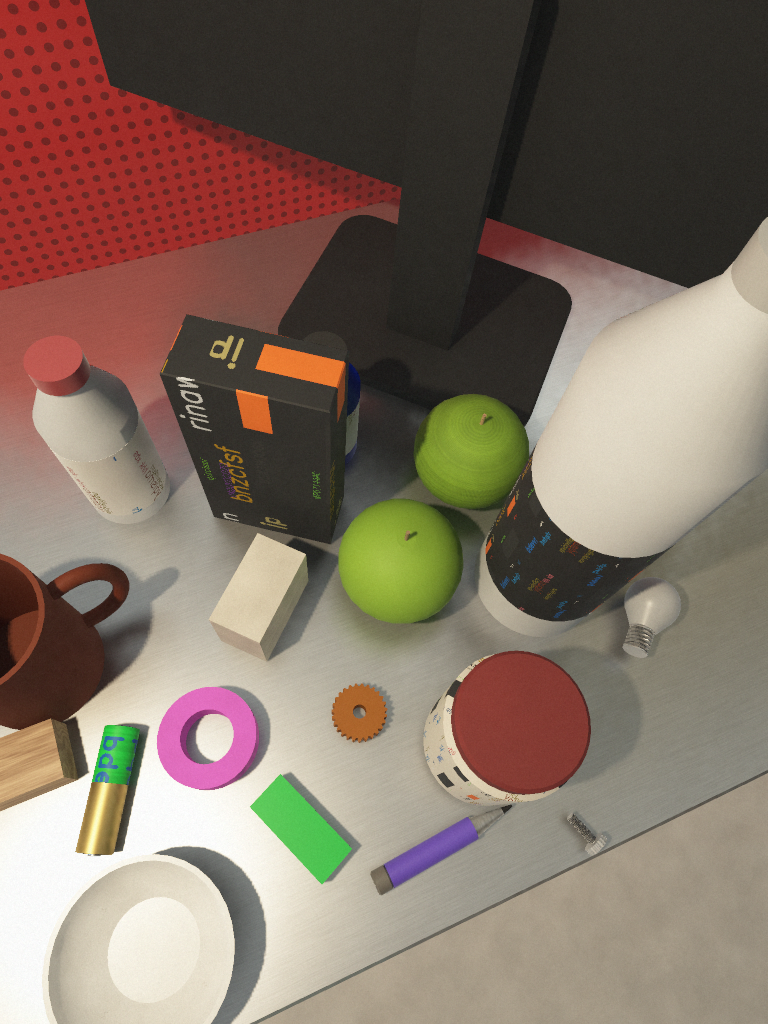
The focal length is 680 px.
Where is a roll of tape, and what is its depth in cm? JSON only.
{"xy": [183, 722], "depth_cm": 41.6}
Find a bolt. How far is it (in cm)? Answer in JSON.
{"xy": [587, 834], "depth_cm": 41.4}
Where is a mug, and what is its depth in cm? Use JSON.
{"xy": [56, 643], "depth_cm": 36.9}
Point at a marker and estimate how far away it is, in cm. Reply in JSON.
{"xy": [433, 850], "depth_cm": 40.1}
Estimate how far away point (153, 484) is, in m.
0.466
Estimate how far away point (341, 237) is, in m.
0.604
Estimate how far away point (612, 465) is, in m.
0.276
